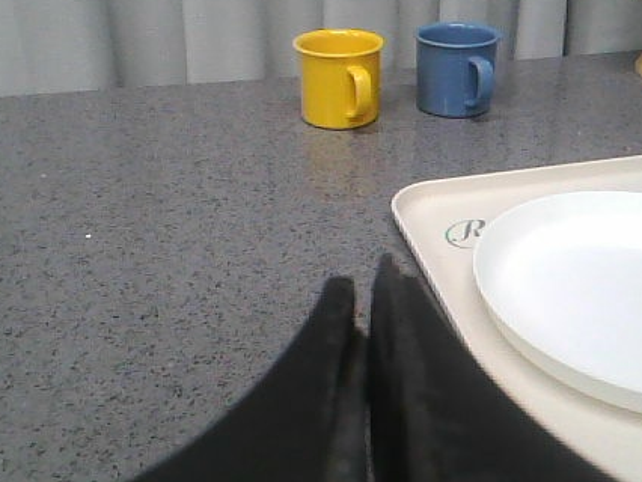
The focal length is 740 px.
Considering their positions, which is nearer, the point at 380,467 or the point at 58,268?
the point at 380,467

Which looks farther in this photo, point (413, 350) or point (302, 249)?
point (302, 249)

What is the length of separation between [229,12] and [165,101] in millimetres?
107

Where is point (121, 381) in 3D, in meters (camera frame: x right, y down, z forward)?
(-0.092, 0.064, 0.362)

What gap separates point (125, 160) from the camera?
0.581m

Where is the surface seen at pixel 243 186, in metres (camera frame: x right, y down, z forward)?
(-0.056, -0.040, 0.536)

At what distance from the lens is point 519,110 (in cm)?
65.1

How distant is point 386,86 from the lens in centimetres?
71.9

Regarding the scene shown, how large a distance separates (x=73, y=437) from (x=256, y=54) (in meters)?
0.482

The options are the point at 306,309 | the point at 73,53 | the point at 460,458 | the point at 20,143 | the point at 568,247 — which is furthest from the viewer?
the point at 73,53

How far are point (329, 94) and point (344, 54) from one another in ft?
0.123

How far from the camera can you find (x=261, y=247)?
0.461 metres

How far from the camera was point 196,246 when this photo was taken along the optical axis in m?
0.465

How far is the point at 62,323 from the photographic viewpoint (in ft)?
1.322

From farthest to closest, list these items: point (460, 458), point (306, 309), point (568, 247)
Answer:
point (568, 247) > point (306, 309) > point (460, 458)

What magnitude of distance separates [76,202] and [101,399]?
8.12 inches

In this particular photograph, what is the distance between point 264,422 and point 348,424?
1.2 centimetres

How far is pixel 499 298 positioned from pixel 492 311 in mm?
26

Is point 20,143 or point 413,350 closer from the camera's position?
point 413,350

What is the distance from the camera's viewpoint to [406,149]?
583mm

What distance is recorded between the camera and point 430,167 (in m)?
0.551

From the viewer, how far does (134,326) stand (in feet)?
1.304

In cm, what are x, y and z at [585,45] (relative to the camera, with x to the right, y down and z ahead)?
(29.7, -21.8, 79.6)
